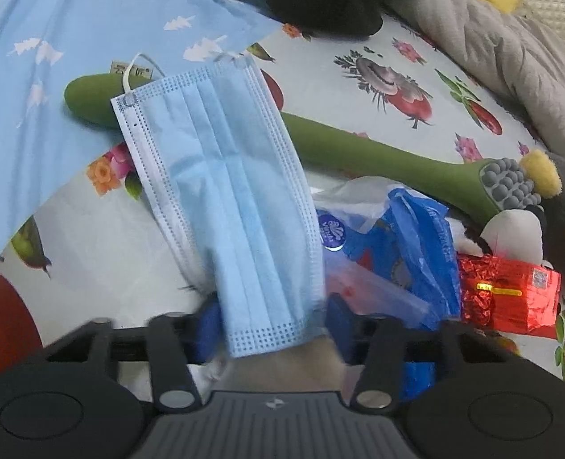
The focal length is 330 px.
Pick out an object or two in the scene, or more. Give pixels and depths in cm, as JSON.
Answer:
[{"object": "grey quilt", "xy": [523, 49], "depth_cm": 39.9}, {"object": "pale blue face mask", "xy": [228, 192], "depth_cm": 17.3}, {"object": "green massage brush", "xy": [366, 152], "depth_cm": 23.4}, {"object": "light blue cloth", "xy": [10, 76], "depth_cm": 17.3}]

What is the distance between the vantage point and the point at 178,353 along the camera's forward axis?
77 mm

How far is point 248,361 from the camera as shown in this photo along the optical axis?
6.28 inches

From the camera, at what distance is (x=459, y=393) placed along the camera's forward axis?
0.057 m

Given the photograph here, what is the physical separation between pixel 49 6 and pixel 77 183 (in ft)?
0.833

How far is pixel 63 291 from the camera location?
12.6 cm

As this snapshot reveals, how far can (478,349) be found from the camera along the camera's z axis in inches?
3.10

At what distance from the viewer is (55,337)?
11.5cm

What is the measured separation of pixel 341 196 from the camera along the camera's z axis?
0.185 meters

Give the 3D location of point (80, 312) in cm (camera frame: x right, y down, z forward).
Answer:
(-9.5, 4.0, 13.4)

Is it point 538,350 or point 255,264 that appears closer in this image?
point 255,264

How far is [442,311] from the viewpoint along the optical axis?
145 mm

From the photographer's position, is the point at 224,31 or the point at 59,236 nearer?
the point at 59,236

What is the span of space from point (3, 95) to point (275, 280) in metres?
0.235

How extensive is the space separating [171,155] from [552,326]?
27.2cm

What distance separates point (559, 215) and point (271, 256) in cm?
33.3

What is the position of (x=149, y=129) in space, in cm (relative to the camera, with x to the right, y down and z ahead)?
(-7.5, -5.6, 17.2)

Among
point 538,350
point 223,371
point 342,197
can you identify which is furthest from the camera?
point 538,350
